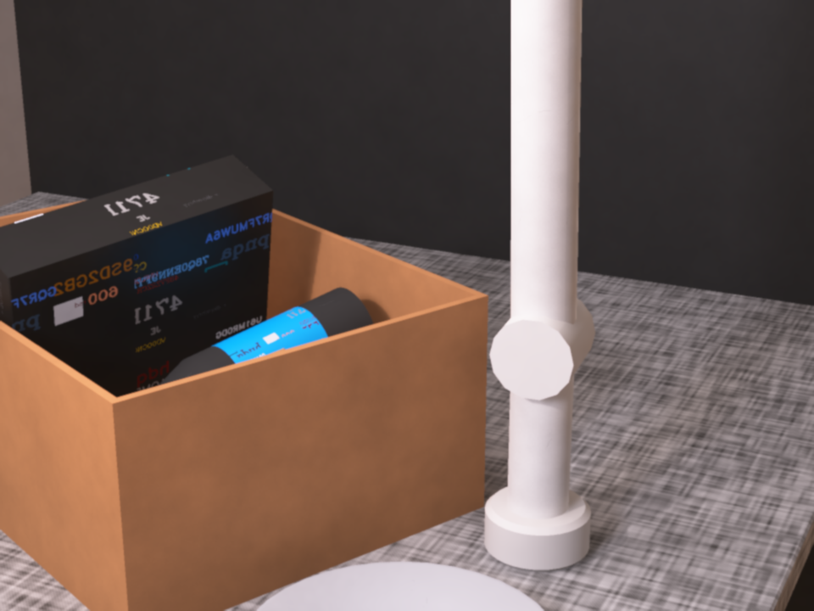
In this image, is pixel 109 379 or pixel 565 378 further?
pixel 109 379

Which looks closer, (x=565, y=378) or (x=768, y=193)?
(x=565, y=378)

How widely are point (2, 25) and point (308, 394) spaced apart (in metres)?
2.833

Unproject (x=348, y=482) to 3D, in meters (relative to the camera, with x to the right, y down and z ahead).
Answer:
(-0.041, 0.122, 1.021)

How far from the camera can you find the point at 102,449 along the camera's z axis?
0.908m

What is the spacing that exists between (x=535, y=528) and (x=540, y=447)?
2.24 inches

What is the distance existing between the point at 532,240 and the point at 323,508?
9.24 inches

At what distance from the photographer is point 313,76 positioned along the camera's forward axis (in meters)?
1.690

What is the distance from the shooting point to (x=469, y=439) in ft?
3.562

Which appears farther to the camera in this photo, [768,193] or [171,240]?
[768,193]

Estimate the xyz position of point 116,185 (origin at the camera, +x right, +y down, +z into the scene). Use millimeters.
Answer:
(-366, -151, 1862)

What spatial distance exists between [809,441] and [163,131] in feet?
3.014

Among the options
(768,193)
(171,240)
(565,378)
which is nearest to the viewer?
(565,378)

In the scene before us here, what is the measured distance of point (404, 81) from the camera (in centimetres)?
164.2

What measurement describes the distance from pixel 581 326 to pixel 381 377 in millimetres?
140

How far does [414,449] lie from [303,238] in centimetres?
24.8

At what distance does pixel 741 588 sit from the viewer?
3.304 feet

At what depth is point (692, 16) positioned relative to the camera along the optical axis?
1481mm

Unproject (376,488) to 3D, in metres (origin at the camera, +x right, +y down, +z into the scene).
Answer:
(-0.022, 0.129, 1.039)

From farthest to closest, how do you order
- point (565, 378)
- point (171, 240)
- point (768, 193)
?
point (768, 193), point (171, 240), point (565, 378)

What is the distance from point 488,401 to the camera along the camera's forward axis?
129.8cm

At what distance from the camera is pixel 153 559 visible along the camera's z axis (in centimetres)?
93.3

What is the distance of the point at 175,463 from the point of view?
3.029 feet
